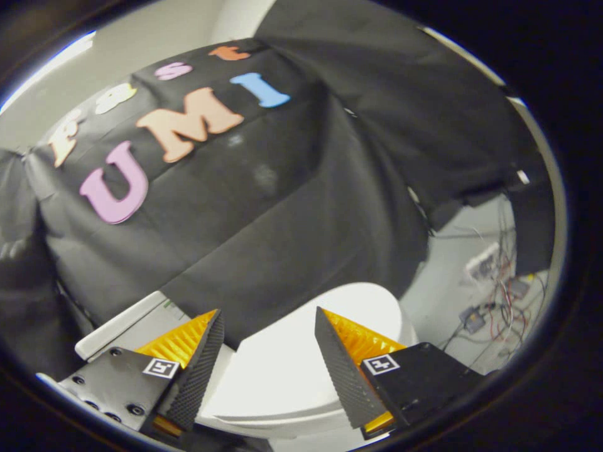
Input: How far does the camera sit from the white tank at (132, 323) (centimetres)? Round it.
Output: 29cm
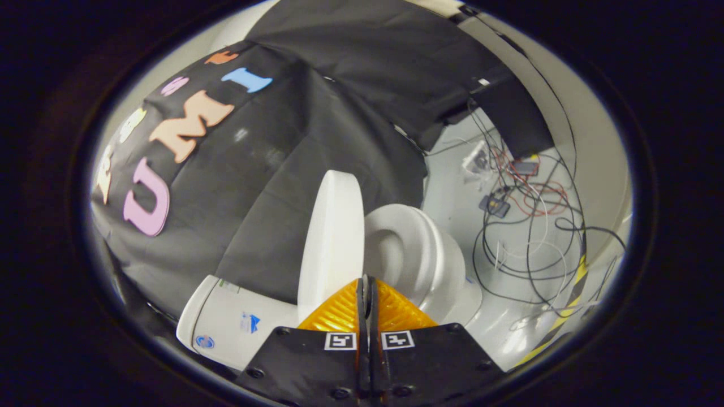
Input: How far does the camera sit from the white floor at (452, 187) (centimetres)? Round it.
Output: 80cm
